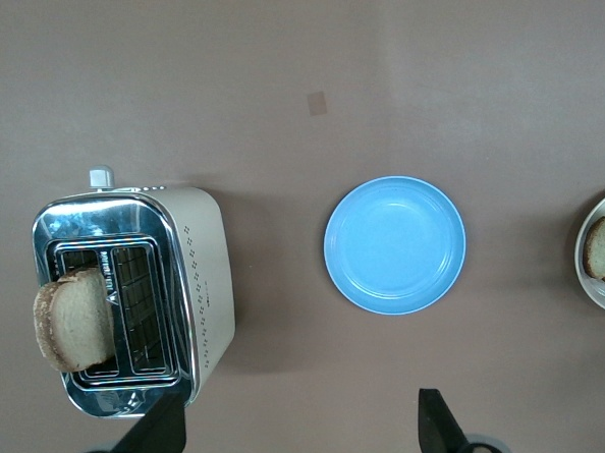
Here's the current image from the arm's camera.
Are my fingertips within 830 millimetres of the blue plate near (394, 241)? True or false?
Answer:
true
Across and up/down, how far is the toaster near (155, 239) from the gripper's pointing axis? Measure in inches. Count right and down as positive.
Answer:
(-6.5, -2.0)
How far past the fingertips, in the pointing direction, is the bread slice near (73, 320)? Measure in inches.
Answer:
8.7
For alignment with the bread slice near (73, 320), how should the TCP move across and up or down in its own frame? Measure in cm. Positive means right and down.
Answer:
(-24.3, 2.8)
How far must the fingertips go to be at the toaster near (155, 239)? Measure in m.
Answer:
0.292
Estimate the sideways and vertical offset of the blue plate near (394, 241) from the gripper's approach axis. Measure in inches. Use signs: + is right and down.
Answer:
(4.1, -1.4)
